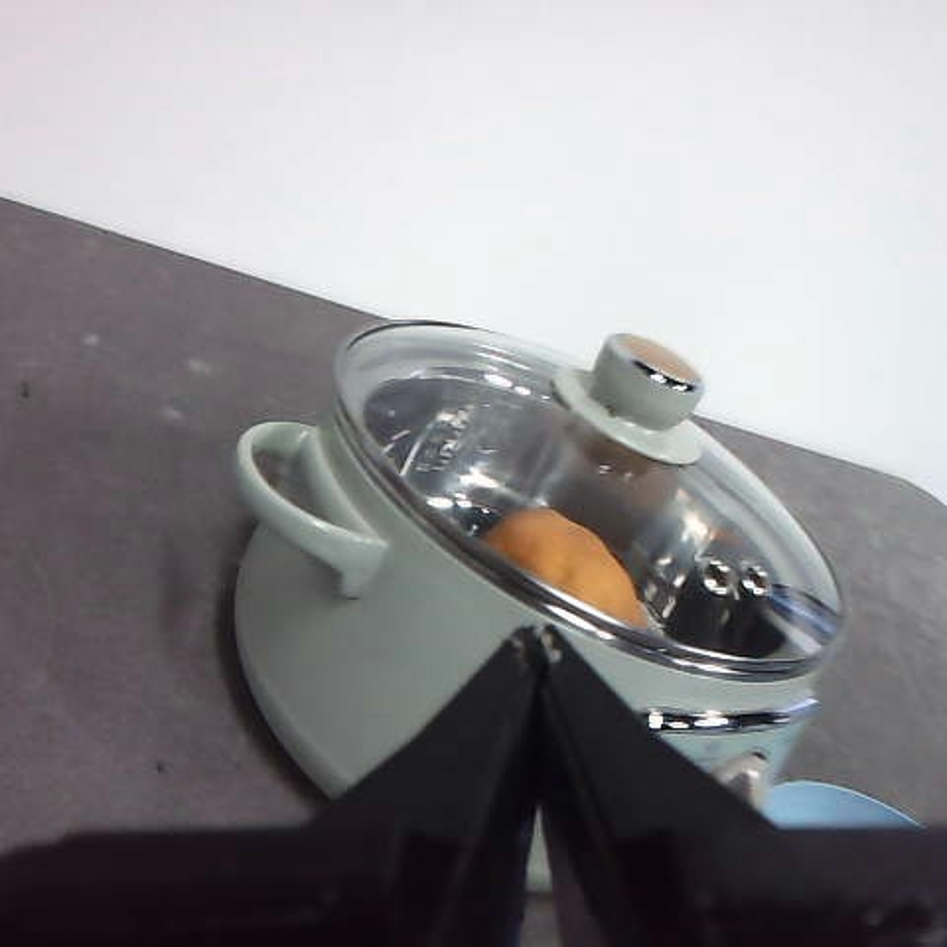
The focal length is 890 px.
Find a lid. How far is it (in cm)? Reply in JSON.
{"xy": [721, 567], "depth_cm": 44.7}
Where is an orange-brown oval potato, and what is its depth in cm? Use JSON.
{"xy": [541, 541], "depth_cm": 39.0}
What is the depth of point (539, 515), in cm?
40.7
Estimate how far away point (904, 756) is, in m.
0.587
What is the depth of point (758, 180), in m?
0.885
